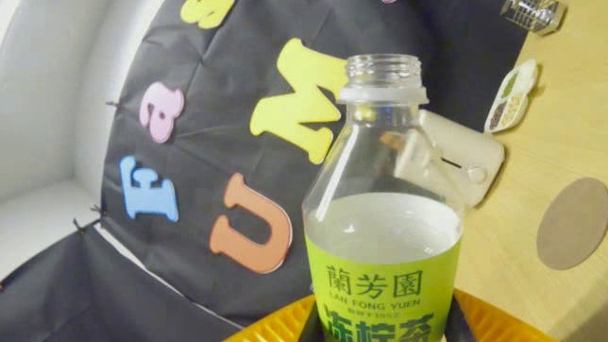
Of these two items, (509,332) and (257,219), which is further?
(257,219)

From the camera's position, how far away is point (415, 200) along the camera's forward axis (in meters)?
0.090

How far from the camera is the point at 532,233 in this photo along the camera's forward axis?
0.291m

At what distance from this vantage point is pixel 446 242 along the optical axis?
88 millimetres

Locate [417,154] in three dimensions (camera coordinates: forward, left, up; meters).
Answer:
(0.095, -0.037, 0.006)

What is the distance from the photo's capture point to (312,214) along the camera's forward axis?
0.343ft

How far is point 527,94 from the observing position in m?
0.458

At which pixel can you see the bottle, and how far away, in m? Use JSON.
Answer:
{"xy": [383, 203], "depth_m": 0.091}

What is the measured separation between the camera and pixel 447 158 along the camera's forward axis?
0.480 meters

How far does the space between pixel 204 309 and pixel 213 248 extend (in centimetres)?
26.5

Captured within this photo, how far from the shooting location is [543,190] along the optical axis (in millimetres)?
311

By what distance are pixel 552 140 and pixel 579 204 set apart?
173 mm

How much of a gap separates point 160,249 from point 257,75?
83.2cm

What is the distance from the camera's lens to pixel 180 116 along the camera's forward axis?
100.6cm

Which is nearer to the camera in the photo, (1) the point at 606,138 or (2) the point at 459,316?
(2) the point at 459,316

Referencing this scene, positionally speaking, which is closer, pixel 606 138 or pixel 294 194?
pixel 606 138

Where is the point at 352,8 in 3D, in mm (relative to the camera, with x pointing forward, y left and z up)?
(779, -111, 553)

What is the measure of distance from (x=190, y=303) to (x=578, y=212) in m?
1.143
